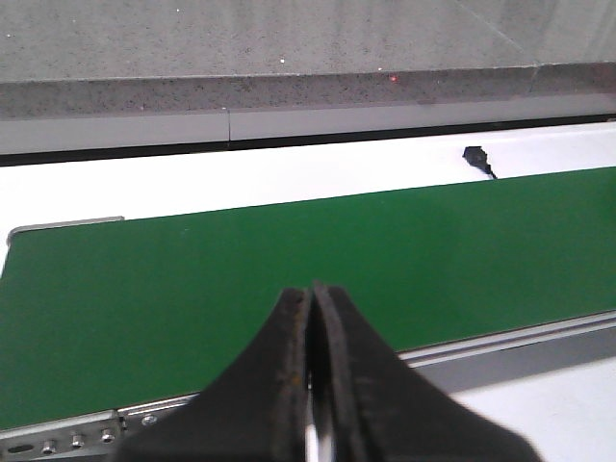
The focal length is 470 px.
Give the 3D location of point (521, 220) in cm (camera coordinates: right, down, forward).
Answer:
(18.1, 0.8, 40.7)

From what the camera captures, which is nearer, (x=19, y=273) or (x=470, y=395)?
(x=19, y=273)

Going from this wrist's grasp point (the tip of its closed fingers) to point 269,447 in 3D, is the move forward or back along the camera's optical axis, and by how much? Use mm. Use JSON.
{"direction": "back", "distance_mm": 65}

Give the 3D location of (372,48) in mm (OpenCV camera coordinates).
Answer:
(80, -203, 592)

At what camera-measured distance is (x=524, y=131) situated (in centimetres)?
65.8

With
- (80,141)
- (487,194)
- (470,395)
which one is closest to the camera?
(470,395)

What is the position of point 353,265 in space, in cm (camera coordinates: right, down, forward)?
(3.4, 4.0, 35.4)

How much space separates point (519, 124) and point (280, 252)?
18.24 inches

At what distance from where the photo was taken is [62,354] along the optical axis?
0.926 ft

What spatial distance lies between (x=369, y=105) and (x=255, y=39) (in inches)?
6.33

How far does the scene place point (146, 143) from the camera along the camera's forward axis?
1.789 feet

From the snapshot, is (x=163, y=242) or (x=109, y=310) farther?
(x=163, y=242)

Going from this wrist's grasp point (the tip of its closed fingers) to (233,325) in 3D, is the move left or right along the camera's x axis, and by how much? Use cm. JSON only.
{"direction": "left", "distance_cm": 4.8}

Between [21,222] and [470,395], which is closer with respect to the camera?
[470,395]

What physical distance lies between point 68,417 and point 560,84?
2.019 feet

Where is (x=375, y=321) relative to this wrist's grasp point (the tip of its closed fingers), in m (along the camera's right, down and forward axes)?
(0.045, 0.041, 0.200)

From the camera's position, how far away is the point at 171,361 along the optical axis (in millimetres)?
285

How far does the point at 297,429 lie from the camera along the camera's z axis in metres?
0.057

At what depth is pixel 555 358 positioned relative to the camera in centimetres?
38.4

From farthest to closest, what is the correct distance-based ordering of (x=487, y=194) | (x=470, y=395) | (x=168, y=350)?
(x=487, y=194), (x=470, y=395), (x=168, y=350)

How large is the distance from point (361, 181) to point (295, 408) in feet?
1.594

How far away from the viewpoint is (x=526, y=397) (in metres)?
0.356

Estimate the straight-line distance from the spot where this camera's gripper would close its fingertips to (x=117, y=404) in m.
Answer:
0.194

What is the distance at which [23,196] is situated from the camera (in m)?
0.476

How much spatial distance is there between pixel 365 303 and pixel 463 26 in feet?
1.663

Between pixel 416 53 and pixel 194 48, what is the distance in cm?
26.7

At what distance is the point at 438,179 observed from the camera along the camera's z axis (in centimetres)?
55.6
